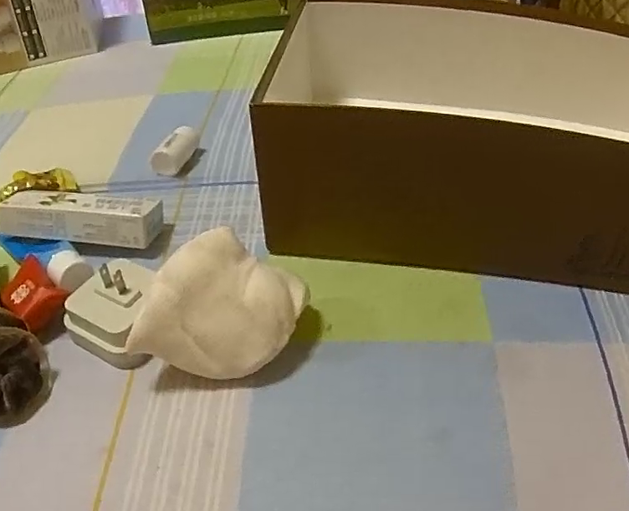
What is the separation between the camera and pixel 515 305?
0.407 metres

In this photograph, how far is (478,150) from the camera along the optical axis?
14.43 inches

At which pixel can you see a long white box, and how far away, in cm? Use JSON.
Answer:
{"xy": [80, 219], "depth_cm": 43.9}

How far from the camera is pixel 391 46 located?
0.576 meters

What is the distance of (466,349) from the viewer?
37.8 cm

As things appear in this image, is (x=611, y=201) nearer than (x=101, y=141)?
Yes

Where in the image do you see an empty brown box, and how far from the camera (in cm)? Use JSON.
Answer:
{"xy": [490, 201], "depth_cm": 38.8}

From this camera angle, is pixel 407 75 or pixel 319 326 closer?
pixel 319 326

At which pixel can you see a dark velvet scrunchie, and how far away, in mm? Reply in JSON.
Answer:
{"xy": [1, 376], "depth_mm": 337}

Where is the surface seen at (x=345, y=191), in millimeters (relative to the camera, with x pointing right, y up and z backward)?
(21, 41, -402)

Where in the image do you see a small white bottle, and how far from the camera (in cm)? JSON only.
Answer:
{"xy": [174, 150], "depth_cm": 51.9}

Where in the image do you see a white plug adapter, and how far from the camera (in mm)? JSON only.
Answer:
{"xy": [107, 309], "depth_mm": 370}

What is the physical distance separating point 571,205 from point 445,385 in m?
0.143

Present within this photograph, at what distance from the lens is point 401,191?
395 millimetres

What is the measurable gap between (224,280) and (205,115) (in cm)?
31.3

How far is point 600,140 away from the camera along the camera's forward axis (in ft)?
1.134

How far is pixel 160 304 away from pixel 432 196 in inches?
7.16

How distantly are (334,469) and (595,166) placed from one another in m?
0.239

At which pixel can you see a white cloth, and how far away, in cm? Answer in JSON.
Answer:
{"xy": [218, 318], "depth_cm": 34.0}

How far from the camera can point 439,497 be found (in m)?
0.302

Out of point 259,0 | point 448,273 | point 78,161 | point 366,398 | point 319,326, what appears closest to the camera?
point 366,398

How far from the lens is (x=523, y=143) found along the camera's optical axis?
0.358 m

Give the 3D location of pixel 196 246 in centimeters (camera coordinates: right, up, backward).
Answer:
(-6.5, 0.6, -34.6)
